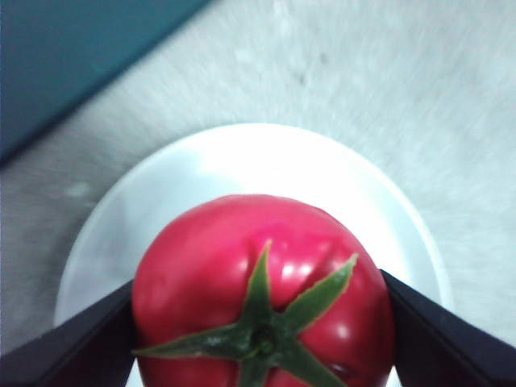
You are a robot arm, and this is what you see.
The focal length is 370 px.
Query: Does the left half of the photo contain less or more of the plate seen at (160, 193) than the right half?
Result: More.
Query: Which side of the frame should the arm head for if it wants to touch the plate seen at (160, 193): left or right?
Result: Left.
